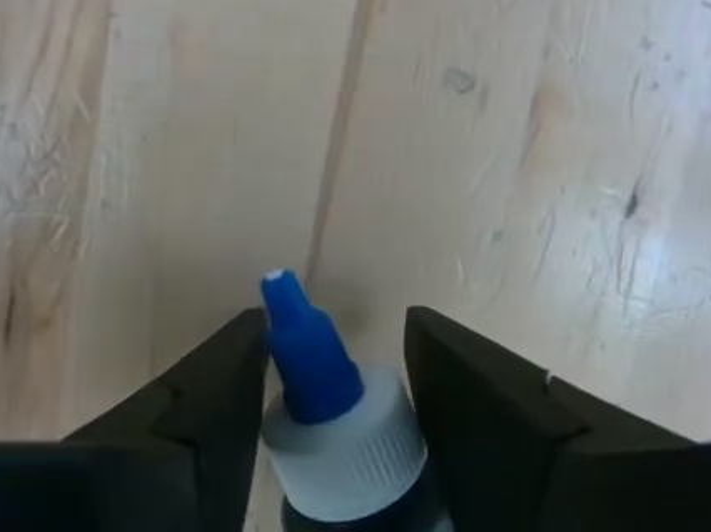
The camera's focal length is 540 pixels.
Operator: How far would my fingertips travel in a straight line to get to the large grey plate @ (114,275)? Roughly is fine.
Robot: Not found.
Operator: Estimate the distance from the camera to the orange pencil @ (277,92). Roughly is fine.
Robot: Not in frame.
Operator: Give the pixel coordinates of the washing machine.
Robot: No washing machine in this image.
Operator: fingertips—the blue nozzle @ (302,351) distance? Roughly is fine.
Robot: 2 centimetres.
